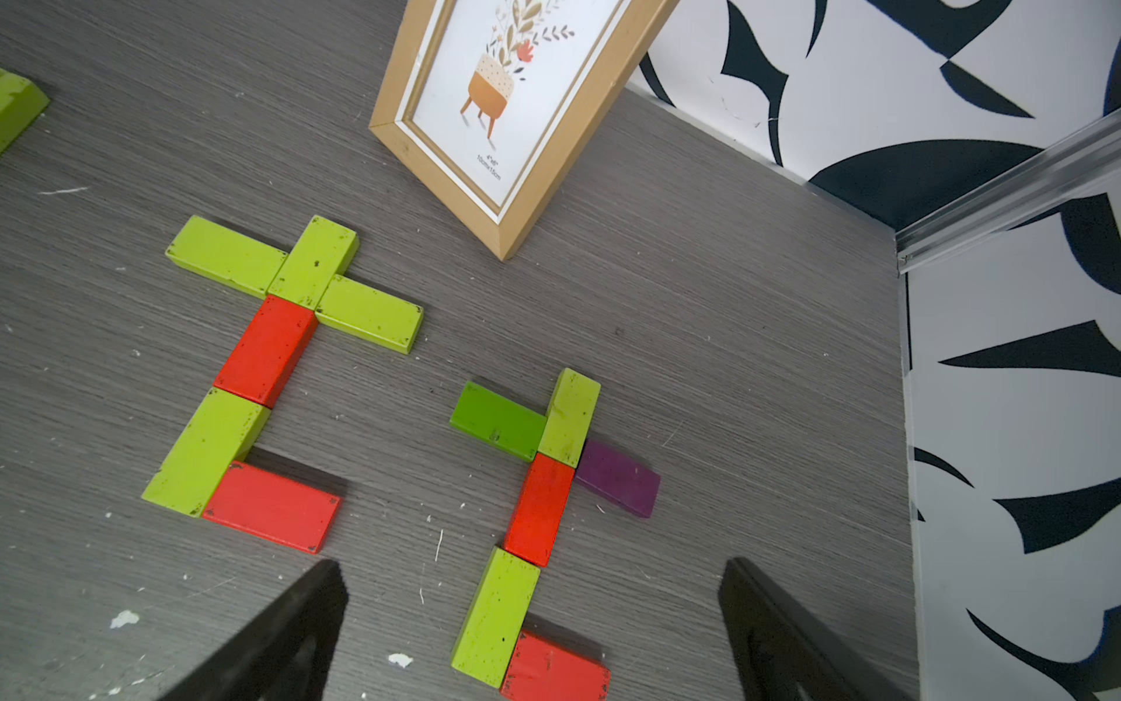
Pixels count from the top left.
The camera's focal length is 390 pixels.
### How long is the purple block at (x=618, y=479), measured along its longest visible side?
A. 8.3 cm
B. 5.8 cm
B

